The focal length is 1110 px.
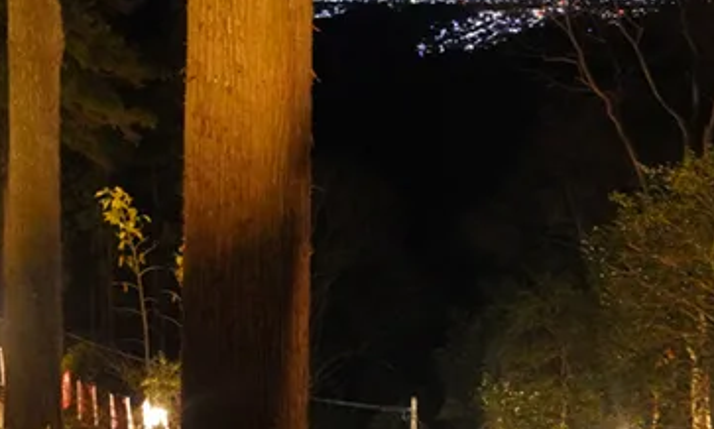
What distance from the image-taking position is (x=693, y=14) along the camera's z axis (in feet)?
65.9

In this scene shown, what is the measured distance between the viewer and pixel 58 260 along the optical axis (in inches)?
390

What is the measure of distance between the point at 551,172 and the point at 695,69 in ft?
23.7

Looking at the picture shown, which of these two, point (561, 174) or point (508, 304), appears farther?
point (561, 174)

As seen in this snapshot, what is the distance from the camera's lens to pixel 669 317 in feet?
39.0

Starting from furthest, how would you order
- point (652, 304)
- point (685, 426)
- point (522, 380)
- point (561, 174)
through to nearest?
point (561, 174)
point (522, 380)
point (685, 426)
point (652, 304)

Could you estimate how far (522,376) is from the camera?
1830 centimetres

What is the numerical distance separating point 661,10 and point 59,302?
50.1ft

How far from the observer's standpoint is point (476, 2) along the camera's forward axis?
2091cm

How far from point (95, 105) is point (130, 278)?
1259 cm

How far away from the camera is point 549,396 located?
53.8ft

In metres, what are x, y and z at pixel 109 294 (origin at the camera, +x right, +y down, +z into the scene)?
(-7.04, 2.27, 31.08)

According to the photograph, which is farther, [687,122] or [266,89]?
[687,122]

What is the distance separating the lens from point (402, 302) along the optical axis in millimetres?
33832

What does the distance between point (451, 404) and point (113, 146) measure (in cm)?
1076

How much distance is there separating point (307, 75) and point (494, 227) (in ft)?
84.6

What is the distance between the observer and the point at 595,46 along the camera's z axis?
21.5 m

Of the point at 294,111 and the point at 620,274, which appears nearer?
the point at 294,111

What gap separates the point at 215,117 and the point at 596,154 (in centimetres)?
2154

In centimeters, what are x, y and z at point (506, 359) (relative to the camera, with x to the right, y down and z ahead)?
(257, 250, 1943)

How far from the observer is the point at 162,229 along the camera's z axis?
2976 cm

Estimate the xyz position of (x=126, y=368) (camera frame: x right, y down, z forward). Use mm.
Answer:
(-3365, 2257, 16039)

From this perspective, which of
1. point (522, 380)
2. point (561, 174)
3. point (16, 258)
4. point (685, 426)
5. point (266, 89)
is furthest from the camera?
point (561, 174)
